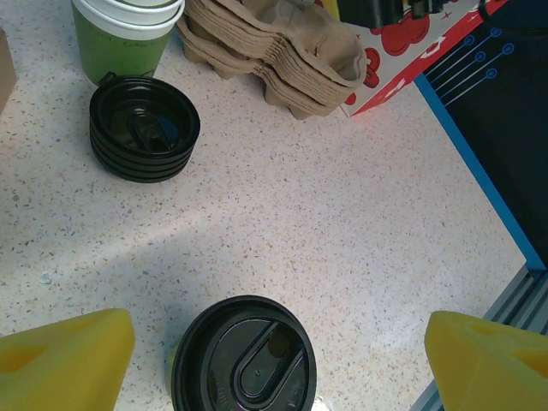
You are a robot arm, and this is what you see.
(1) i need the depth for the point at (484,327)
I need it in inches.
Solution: approximately 3.1 in
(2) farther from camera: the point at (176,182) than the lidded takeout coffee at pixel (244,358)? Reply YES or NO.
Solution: YES
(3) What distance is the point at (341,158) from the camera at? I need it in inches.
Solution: approximately 18.0 in
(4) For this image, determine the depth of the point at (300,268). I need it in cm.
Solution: approximately 36.3 cm
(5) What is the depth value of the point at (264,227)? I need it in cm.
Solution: approximately 36.2 cm
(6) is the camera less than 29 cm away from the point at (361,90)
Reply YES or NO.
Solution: NO
